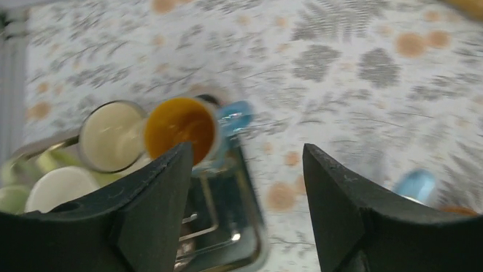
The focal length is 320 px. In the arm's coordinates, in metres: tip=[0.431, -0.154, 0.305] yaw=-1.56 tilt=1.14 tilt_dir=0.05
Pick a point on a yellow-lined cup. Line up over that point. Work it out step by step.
Yellow-lined cup: at (180, 131)
Spot straight below the gripper: (267, 180)
Gap right in the picture ≈ -0.099 m
Gap up in the picture ≈ 0.052 m
Picture right, in the arm's axes = (cos(yaw), sin(yaw)) = (cos(-1.56), sin(-1.56)) = (0.011, -1.000)
Picture up, in the arm's axes = (-sin(yaw), cos(yaw)) = (1.000, 0.011)
Move = gap right · picture right + gap up · picture up = -0.099 · (0.011, -1.000) + 0.052 · (1.000, 0.011) = (0.051, 0.100) m
Goal = tip + move = (0.431, -0.154) + (0.051, 0.100) = (0.482, -0.054) m
Length of the move = √(0.051² + 0.100²) = 0.112 m
Lined up to begin with (within 0.02 m)? 0.112 ≥ 0.02, so no
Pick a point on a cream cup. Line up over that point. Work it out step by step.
Cream cup: at (112, 136)
Spot straight below the gripper: (267, 180)
Gap right in the picture ≈ -0.203 m
Gap up in the picture ≈ 0.053 m
Picture right, in the arm's axes = (cos(yaw), sin(yaw)) = (cos(-1.56), sin(-1.56)) = (0.011, -1.000)
Picture up, in the arm's axes = (-sin(yaw), cos(yaw)) = (1.000, 0.011)
Move = gap right · picture right + gap up · picture up = -0.203 · (0.011, -1.000) + 0.053 · (1.000, 0.011) = (0.051, 0.204) m
Goal = tip + move = (0.431, -0.154) + (0.051, 0.204) = (0.482, 0.050) m
Length of the move = √(0.051² + 0.204²) = 0.210 m
Lined up to begin with (within 0.02 m)? 0.210 ≥ 0.02, so no
